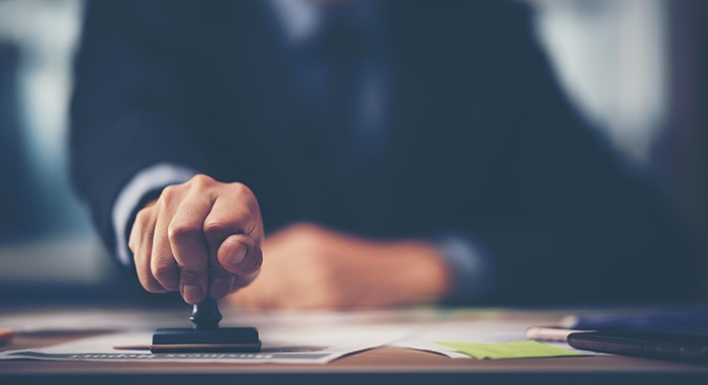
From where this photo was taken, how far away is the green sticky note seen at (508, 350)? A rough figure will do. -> 778 mm, roughly.
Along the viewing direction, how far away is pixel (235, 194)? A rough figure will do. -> Roughly 851 mm from the viewpoint.
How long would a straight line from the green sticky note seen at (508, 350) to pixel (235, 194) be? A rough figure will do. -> Best guess: 250 mm.
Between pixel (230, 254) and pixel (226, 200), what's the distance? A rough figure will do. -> I'd say 55 mm.
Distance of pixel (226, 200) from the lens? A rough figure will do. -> That's 838 mm.
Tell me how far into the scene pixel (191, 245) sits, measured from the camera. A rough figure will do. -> Approximately 804 mm.
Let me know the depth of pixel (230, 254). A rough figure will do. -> That's 803 mm.
